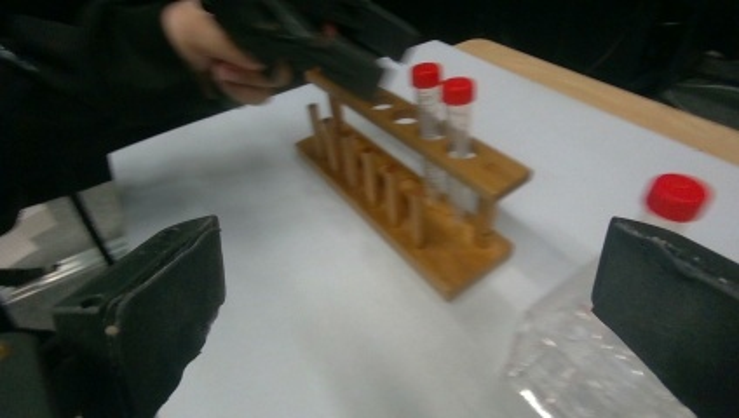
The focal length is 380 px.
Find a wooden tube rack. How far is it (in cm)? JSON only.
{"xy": [452, 248], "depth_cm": 28.8}
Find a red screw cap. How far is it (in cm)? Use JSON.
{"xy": [427, 70], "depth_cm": 24.6}
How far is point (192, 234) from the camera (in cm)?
7.6
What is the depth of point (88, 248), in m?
1.301
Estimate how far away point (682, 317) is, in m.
0.065
